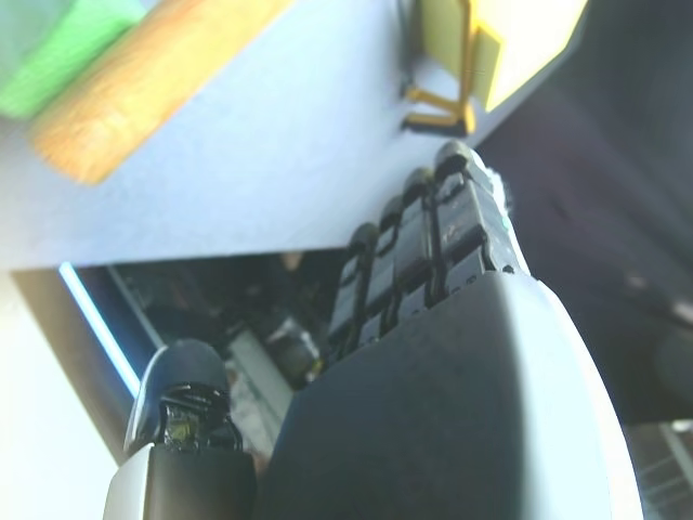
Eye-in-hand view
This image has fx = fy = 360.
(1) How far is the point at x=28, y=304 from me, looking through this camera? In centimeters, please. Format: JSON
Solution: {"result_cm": 52.6}
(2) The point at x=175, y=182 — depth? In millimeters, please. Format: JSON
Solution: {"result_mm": 341}
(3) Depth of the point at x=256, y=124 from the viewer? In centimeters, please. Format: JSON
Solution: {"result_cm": 35.1}
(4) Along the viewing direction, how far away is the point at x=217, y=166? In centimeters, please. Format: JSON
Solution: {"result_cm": 36.3}
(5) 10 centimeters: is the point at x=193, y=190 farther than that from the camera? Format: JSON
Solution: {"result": true}
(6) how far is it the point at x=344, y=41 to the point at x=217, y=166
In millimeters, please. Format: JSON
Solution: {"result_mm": 174}
